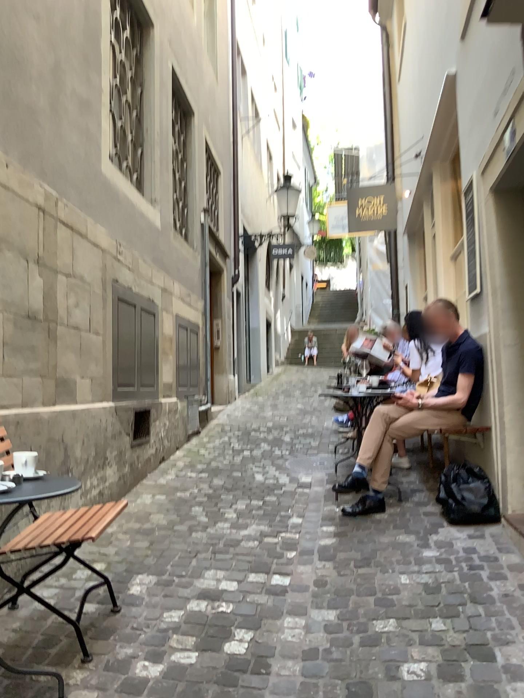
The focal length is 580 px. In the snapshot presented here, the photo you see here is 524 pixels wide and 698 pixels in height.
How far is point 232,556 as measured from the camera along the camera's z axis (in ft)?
10.2

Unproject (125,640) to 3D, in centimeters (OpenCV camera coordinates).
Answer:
(-54, 115, 228)

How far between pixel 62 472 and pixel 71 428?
25 cm

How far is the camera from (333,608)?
8.29 ft

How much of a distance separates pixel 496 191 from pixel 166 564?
9.17 ft

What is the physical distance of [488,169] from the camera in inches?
132

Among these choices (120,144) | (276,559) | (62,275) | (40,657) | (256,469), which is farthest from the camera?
(256,469)

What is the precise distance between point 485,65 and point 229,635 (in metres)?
3.30

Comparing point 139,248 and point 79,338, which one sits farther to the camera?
point 139,248

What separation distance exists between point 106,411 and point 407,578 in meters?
2.23

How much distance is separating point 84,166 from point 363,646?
3190 millimetres

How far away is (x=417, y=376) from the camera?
480cm

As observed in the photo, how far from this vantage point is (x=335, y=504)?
3.88 m

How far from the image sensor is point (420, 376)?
476 centimetres

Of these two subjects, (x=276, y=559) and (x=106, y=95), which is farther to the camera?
(x=106, y=95)

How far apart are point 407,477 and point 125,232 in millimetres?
2886

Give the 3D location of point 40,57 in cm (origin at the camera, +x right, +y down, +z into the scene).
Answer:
(-121, -159, 318)

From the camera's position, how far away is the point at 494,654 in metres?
2.08

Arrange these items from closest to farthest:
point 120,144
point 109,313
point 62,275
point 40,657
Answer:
point 40,657 < point 62,275 < point 109,313 < point 120,144

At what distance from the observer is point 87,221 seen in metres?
3.70

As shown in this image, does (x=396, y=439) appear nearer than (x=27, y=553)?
No

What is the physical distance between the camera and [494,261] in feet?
11.5

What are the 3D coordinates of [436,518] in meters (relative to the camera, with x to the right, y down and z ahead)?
(1.05, 1.03, 3.51)
